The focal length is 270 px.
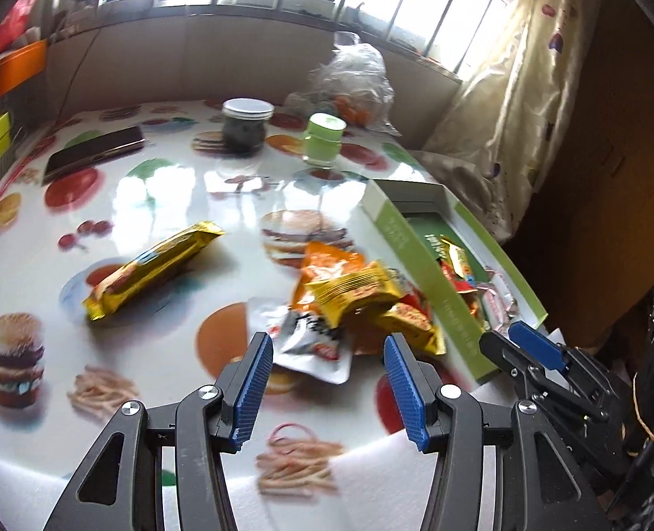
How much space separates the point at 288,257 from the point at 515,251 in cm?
100.4

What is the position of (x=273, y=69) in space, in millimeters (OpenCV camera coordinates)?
(-118, -439, 487)

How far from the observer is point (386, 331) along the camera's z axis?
0.21 meters

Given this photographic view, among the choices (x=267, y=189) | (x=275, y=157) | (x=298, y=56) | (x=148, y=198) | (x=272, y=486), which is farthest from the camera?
(x=298, y=56)

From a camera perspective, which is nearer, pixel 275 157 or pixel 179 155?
pixel 179 155

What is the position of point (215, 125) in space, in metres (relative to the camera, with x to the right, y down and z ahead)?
(-0.184, -0.232, 0.381)

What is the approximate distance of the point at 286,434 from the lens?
0.15m

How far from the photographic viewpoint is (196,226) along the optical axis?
8.12 inches

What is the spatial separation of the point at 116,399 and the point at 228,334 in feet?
0.32

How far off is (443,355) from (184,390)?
0.21m

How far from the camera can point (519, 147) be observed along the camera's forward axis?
55.9cm

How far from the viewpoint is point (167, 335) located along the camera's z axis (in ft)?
0.53

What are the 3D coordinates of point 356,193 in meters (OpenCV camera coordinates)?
(0.038, -0.094, 0.346)

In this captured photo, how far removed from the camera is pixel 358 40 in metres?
0.40

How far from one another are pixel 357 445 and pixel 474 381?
0.429ft

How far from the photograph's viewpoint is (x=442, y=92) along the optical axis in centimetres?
65.5

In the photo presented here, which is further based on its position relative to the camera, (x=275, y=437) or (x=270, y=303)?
(x=270, y=303)

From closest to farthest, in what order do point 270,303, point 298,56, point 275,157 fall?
point 270,303, point 275,157, point 298,56

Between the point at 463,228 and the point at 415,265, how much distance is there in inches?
5.96

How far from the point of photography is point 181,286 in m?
0.19

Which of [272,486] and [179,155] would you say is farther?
[179,155]

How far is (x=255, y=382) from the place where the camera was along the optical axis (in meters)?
0.09

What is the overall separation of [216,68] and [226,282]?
0.52 metres
